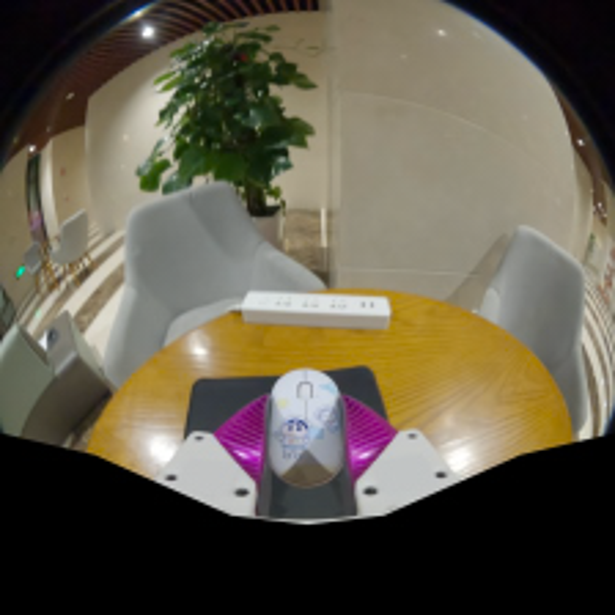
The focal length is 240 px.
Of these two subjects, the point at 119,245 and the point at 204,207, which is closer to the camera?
the point at 204,207

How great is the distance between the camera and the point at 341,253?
82.3 cm

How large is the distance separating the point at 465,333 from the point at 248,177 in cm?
109.5

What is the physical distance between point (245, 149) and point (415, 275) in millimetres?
1093

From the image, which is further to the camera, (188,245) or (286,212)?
(286,212)

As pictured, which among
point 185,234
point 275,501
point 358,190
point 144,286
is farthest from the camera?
point 185,234

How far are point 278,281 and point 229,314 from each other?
38.6 cm

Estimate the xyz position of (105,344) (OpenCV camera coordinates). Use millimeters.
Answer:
(-1548, 290, 1314)

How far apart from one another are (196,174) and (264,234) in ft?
2.44

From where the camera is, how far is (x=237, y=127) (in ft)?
2.91

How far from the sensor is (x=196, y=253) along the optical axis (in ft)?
2.79

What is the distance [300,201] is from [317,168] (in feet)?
1.85

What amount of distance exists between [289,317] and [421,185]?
631 millimetres

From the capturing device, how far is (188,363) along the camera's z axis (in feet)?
1.06

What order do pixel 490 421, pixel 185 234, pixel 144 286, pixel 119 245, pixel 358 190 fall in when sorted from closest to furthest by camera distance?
pixel 490 421 → pixel 358 190 → pixel 144 286 → pixel 185 234 → pixel 119 245

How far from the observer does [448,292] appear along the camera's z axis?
0.92 meters

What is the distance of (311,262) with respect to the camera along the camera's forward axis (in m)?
2.19

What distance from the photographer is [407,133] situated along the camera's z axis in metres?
0.53

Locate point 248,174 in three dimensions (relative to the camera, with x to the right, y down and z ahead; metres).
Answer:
(-0.288, -0.642, 1.015)

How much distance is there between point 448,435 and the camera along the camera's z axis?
0.23 metres

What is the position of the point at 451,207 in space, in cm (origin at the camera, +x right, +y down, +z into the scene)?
(50.6, -35.0, 68.1)

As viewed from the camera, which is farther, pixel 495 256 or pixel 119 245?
pixel 119 245

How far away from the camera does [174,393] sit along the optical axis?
0.926 feet
